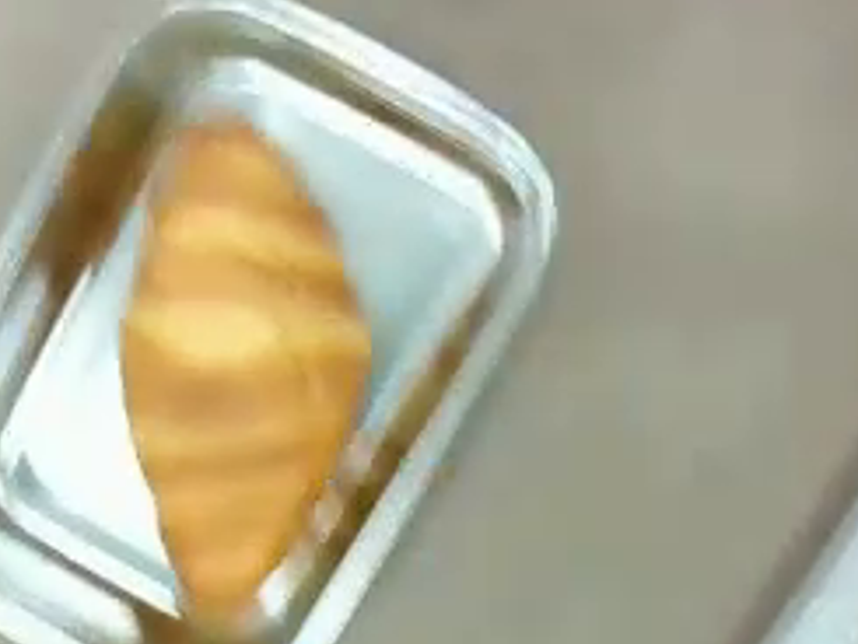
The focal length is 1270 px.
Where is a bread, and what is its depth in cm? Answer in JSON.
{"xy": [246, 348], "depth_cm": 33.3}
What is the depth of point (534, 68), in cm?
36.1
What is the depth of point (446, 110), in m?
0.311
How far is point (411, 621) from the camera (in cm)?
39.7
